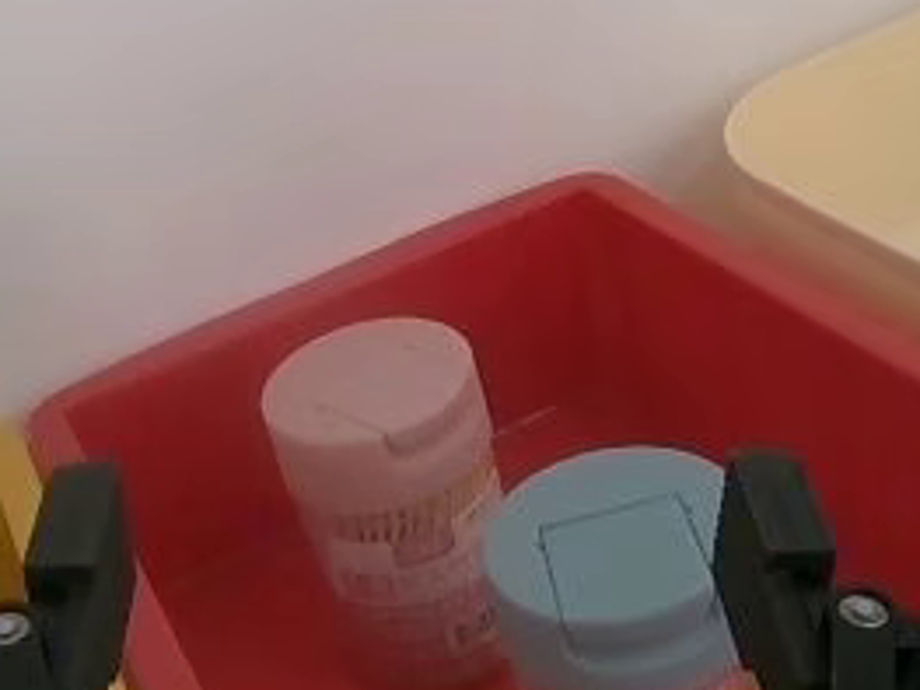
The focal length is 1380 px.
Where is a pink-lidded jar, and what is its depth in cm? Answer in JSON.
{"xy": [376, 415], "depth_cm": 31.5}
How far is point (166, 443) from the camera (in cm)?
39.2
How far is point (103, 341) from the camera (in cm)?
38.9
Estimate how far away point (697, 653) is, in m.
0.244
